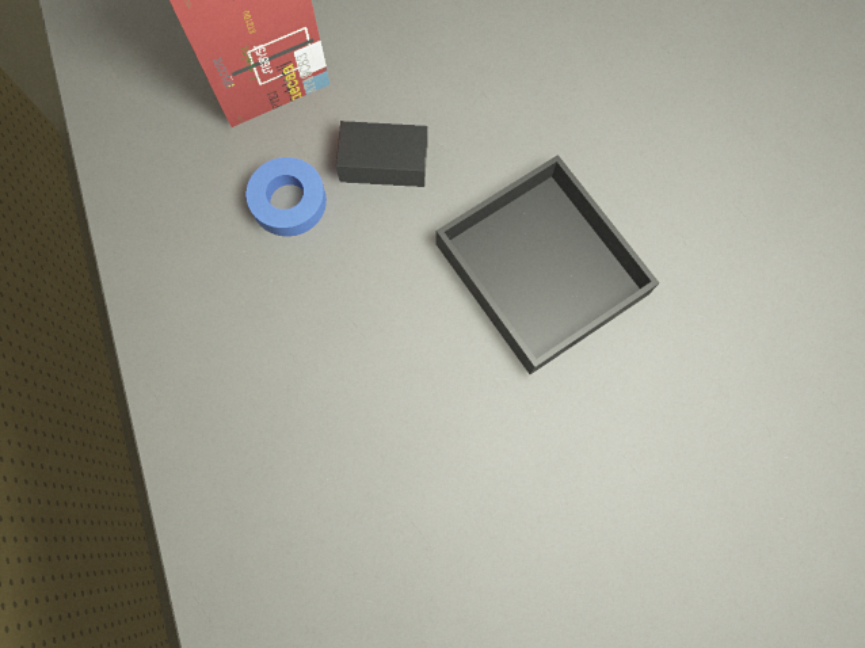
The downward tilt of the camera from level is 74 deg.
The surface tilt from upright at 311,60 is 0 deg.
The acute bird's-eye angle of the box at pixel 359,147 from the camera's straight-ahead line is 87 deg.
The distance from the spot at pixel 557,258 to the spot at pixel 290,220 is 22.6cm.
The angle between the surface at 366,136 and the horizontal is 0 deg.
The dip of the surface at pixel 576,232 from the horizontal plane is 0 deg.
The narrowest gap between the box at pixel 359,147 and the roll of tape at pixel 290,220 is 1.5cm.
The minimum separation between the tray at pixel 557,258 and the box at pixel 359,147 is 5.0cm.
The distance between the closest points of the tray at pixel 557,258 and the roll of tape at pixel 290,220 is 10.1cm.
